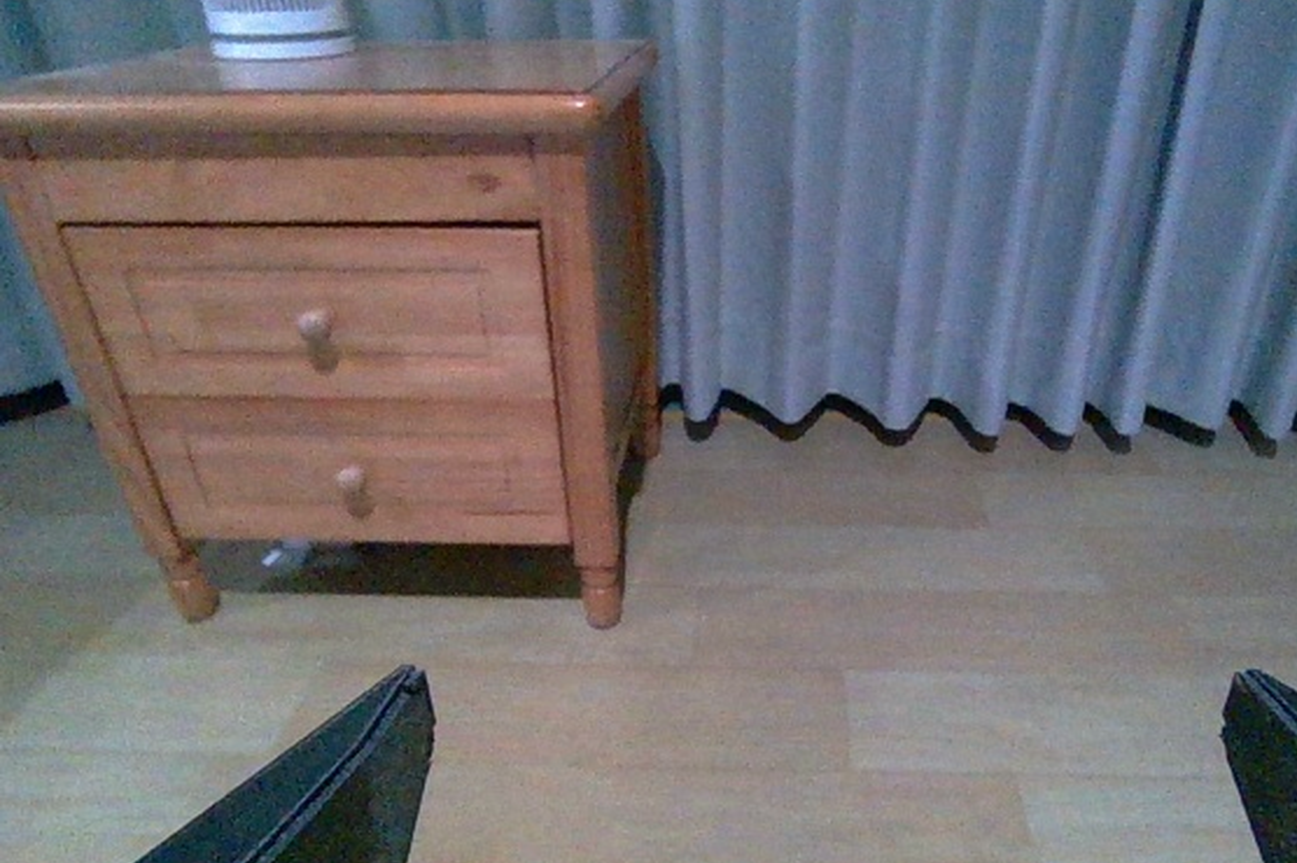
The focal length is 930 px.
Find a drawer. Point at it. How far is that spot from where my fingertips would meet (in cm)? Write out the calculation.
Where the fingertips would meet: pixel (820, 707), depth ≈ 10.0 cm
Drawer: pixel (204, 311), depth ≈ 76.3 cm
Forward = object depth − fingertip depth = 76.3 − 10.0 = 66.3 cm
Right of the fingertips ≈ -45.7 cm
Down from the fingertips ≈ -17.8 cm
Straight-line distance = √(forward² + right² + down²) = √(66.3² + (-45.7)² + (-17.8)²) = 82.5 cm
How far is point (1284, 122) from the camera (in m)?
1.040
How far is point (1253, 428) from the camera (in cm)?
136.6
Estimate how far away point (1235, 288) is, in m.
1.153
